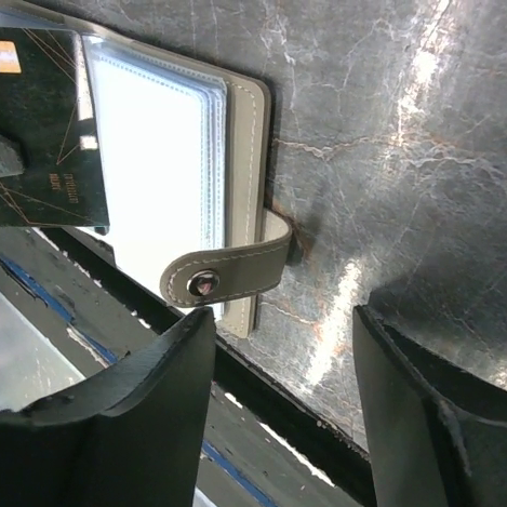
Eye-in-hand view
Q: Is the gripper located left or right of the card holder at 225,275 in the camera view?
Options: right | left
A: right
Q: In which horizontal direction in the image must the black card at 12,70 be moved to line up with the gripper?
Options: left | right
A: right
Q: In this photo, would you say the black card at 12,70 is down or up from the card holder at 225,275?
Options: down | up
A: up
